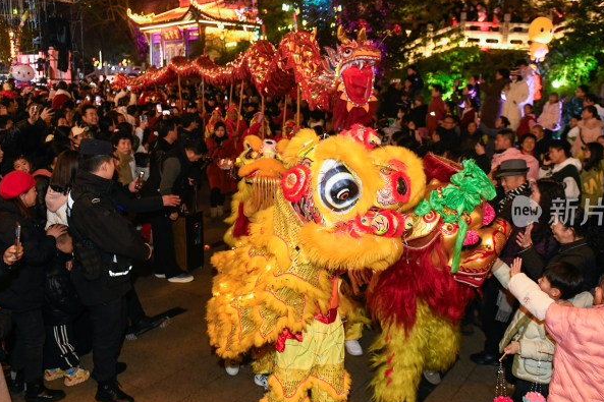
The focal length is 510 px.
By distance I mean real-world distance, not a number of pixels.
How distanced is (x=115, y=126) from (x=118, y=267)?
450 cm

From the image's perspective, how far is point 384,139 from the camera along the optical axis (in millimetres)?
7483

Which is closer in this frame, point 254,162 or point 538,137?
point 254,162

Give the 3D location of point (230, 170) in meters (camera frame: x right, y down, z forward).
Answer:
(-0.97, -0.41, 7.03)

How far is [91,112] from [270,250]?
509 centimetres

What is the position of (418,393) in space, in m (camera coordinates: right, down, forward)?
(0.88, 1.45, 3.77)

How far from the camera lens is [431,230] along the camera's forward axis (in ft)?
9.29

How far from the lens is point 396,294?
3044 millimetres

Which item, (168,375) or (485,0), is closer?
(168,375)

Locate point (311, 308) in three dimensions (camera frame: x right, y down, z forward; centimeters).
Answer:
(5, 57, 268)

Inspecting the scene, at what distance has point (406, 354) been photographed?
130 inches

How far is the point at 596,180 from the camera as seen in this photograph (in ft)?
16.5

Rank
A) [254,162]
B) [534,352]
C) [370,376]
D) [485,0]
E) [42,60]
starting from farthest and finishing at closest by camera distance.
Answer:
[42,60] > [485,0] > [370,376] > [254,162] > [534,352]

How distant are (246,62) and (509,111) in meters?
4.84

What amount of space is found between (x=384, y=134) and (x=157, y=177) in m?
3.74

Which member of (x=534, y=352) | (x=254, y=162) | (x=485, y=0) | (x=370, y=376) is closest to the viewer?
(x=534, y=352)

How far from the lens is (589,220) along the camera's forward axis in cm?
457

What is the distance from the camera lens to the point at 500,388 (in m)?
3.32

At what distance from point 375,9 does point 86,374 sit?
14.3 m

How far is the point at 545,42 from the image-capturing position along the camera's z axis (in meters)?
13.0

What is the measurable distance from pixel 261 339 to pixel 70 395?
1.91 m

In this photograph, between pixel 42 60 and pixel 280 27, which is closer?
pixel 280 27

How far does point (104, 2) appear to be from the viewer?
99.6 ft
